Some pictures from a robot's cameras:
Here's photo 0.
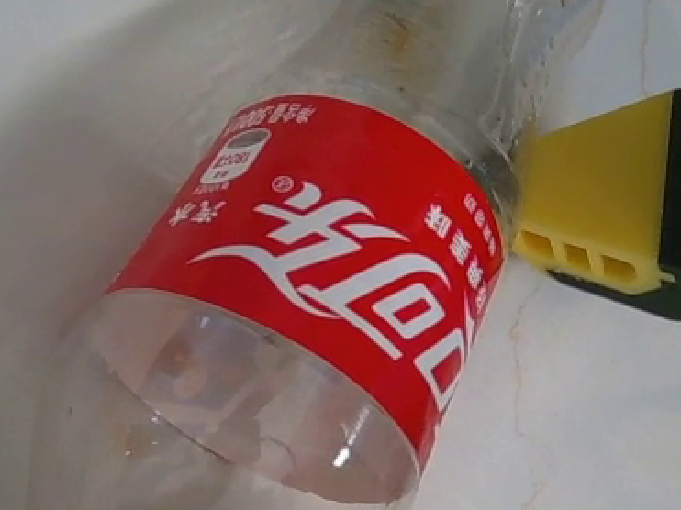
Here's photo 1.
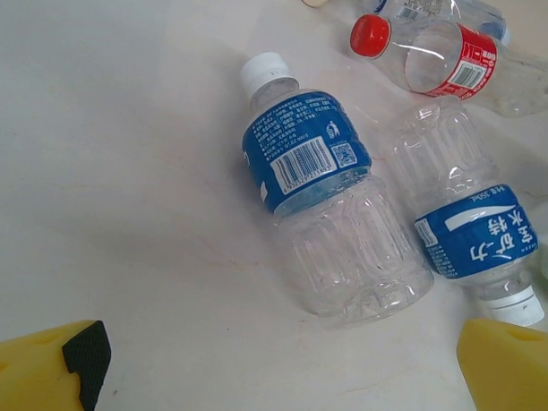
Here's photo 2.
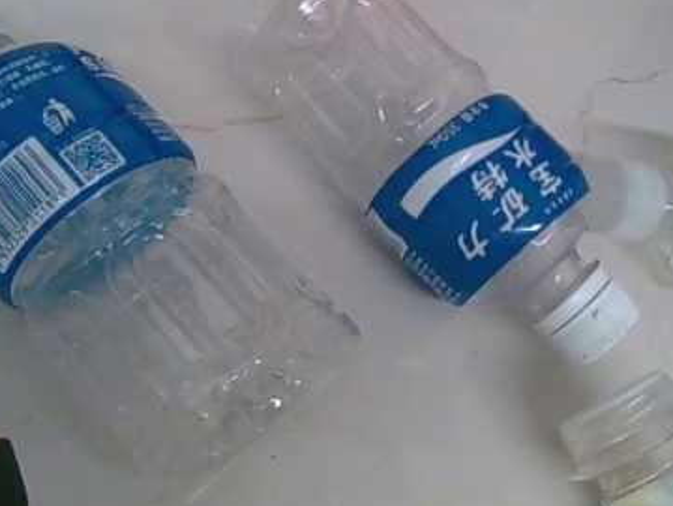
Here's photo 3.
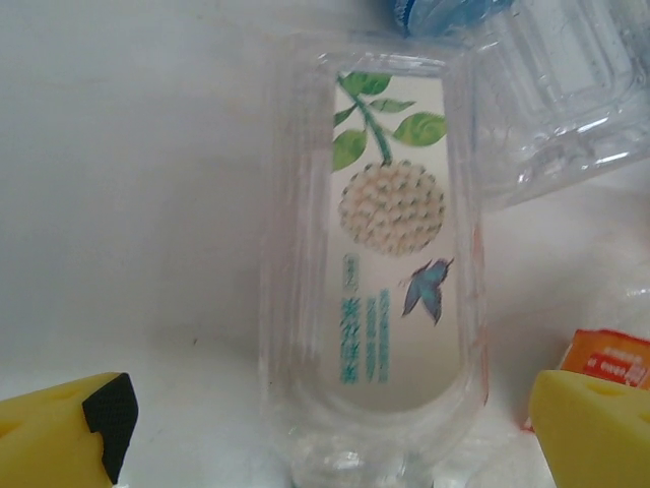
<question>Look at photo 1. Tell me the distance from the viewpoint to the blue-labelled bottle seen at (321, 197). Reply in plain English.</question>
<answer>Depth: 178 mm.</answer>
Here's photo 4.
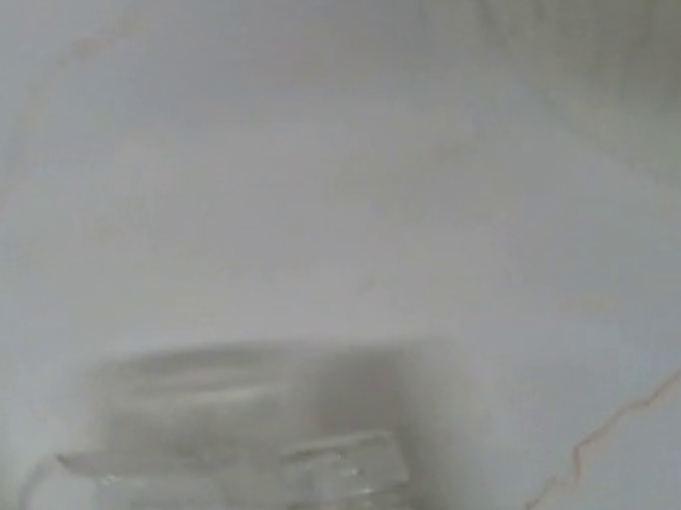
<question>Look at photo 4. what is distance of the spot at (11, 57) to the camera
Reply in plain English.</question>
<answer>Estimated at 341 mm.</answer>
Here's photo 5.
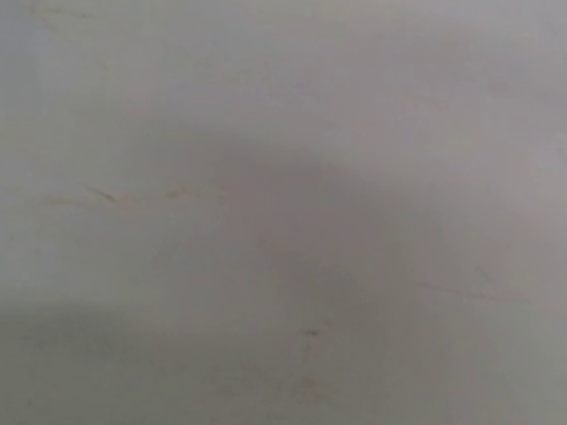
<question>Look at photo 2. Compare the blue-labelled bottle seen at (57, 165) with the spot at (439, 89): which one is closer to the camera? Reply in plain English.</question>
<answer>Closer: the blue-labelled bottle seen at (57, 165)</answer>
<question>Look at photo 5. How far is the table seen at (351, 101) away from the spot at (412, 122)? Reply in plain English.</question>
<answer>Looks like 17 mm.</answer>
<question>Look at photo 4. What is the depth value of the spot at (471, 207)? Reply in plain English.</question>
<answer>Somewhere near 280 mm.</answer>
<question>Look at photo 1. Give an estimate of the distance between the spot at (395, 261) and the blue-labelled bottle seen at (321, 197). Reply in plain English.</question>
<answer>Around 47 mm, point to point.</answer>
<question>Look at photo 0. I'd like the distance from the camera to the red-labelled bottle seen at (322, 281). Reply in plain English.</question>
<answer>About 105 mm.</answer>
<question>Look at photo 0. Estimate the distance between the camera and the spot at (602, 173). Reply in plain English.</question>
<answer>Looks like 195 mm.</answer>
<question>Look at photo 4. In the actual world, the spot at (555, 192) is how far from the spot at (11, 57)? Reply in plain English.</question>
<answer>Looks like 239 mm.</answer>
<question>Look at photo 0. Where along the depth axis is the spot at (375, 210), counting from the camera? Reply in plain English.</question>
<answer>About 113 mm.</answer>
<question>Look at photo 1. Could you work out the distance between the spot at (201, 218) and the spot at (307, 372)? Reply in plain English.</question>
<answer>Just about 103 mm.</answer>
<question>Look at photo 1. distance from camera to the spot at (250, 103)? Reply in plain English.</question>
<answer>Its depth is about 209 mm.</answer>
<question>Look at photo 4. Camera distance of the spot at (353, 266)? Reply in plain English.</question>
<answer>Depth: 287 mm.</answer>
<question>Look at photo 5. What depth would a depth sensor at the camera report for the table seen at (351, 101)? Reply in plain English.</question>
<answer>Around 194 mm.</answer>
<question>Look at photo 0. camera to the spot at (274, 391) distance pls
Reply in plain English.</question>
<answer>Around 100 mm.</answer>
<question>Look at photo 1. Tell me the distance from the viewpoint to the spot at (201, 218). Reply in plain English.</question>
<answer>I'd say 198 mm.</answer>
